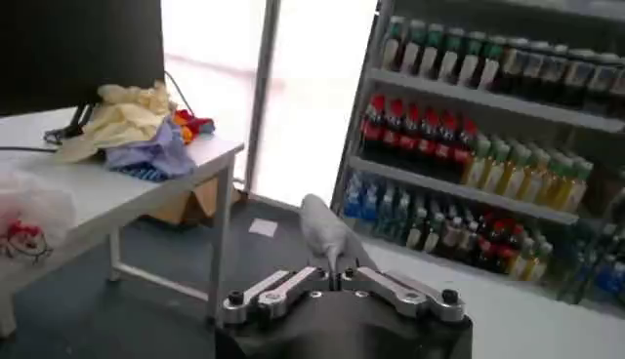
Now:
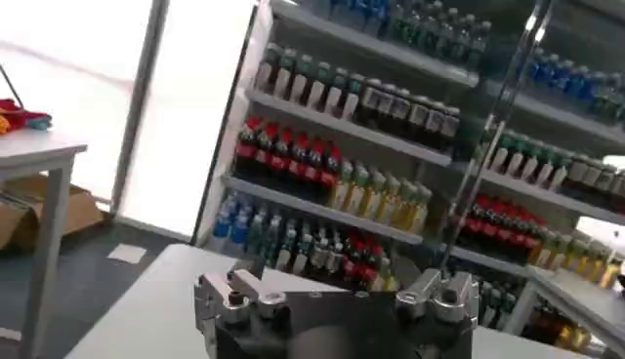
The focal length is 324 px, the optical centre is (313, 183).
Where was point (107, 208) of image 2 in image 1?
[242, 187]
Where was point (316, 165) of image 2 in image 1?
[449, 142]
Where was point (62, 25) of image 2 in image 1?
[195, 28]
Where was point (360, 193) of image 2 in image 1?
[500, 169]
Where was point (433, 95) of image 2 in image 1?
[595, 43]
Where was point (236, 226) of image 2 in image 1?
[365, 206]
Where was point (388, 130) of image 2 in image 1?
[535, 96]
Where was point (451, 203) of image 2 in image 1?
[624, 177]
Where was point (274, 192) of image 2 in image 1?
[405, 173]
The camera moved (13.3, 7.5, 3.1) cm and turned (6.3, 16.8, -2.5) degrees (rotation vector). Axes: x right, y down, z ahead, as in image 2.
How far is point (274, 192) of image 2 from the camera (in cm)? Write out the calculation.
In image 1: (405, 173)
Lens distortion: small
Corrected for the turn = (405, 173) rotated by (-6.3, -16.8, 2.5) degrees = (307, 210)
Shift in x = 307 − 274 = 33 px
Pixels from centre = 307 − 313 = -6 px
Depth = (focal length × move right − pixels from centre × move ahead) ÷ shift = (324 × 13.3 − (-6) × 3.1) ÷ 33 = (4309.2 − (-18.6)) ÷ 33 = 4327.8 ÷ 33 = 131.1 cm
